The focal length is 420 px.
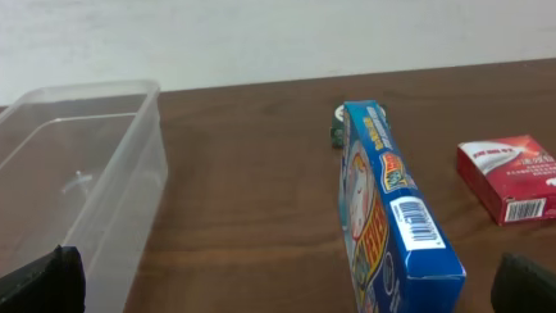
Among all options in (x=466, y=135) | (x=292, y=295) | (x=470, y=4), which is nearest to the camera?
(x=292, y=295)

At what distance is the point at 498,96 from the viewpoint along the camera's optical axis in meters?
0.531

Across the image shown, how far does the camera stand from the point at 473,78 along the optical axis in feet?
1.909

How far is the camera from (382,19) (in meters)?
0.561

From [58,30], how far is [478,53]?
59.5cm

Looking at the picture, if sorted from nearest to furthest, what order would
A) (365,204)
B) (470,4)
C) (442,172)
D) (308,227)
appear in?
(365,204)
(308,227)
(442,172)
(470,4)

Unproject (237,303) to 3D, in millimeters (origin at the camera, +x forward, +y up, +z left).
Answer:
(302, -104, 29)

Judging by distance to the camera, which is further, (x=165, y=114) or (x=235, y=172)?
(x=165, y=114)

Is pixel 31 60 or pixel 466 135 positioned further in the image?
pixel 31 60

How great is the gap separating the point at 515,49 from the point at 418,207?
0.508 m

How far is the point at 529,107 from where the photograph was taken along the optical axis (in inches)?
19.77

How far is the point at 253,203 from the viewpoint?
1.283ft

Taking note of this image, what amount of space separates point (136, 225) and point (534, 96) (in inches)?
19.71

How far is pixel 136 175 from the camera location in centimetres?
33.1

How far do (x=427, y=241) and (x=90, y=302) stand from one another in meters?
0.193

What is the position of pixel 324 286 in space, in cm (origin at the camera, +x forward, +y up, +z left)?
(30.8, -9.4, -3.4)

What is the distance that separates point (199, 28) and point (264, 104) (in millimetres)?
137

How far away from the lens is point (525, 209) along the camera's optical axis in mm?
330

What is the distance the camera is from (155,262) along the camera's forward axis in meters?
0.340

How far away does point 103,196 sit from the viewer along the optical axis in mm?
262

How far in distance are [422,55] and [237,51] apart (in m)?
0.268

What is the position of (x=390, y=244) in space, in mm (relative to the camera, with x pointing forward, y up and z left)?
(209, -44, -56)

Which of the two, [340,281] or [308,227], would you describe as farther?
[308,227]
